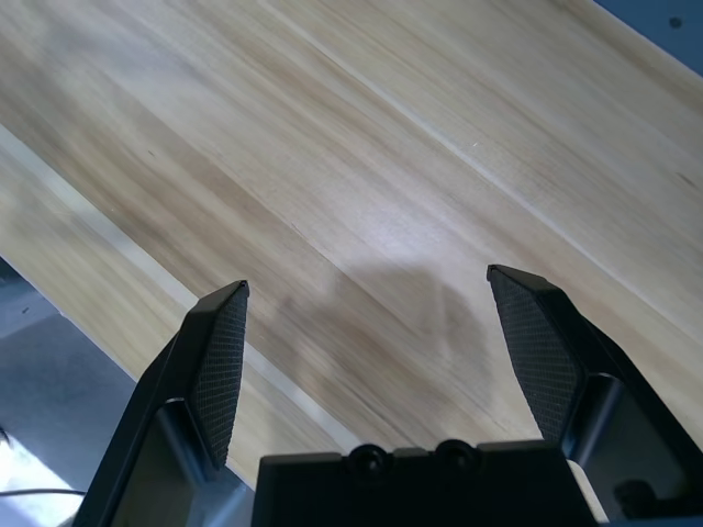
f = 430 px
Would you say the surface at x=317, y=337 is behind the surface at x=279, y=475, depth-wise, from the camera's view?
=> yes
how far away is the surface at x=252, y=194 from the camera in this shot
Reply in plain English.
=> Somewhere near 22.7 cm.
Verify: the surface at x=599, y=422 has smaller depth from the camera than the surface at x=462, y=466.
=> no
Find the depth of the surface at x=551, y=388. Reply in plain English.
=> Approximately 9.2 cm.
Please tell me the depth of the surface at x=539, y=499 as seen from the camera. Reply in plain English.
=> 5.7 cm or so.
